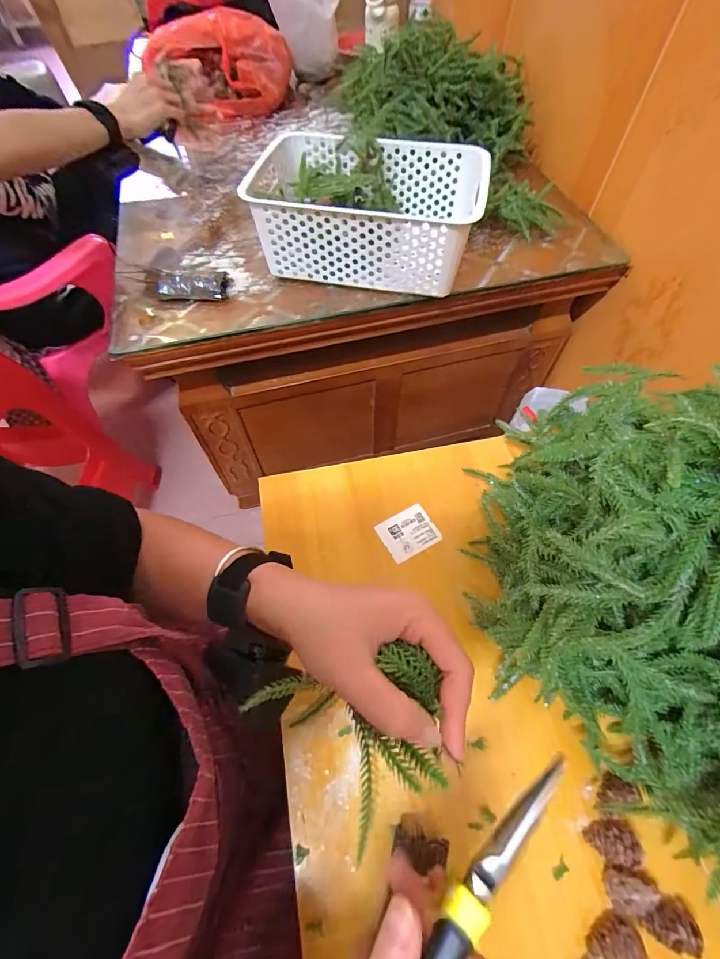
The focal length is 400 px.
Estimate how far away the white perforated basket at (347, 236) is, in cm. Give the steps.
Endpoints: (236, 192), (484, 214)
True size ≈ 36.1 cm
Size in pixels = √((484 - 236)² + (214 - 192)²) = 249 px
Distance = focal length · true size / size in pixels = 400 · 36.1 / 249 = 58.0 cm
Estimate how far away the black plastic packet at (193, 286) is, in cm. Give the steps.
Endpoints: (156, 286), (229, 286)
True size ≈ 10.4 cm
Size in pixels = 229 - 156 = 73 px
Distance = focal length · true size / size in pixels = 400 · 10.4 / 73 = 57.0 cm
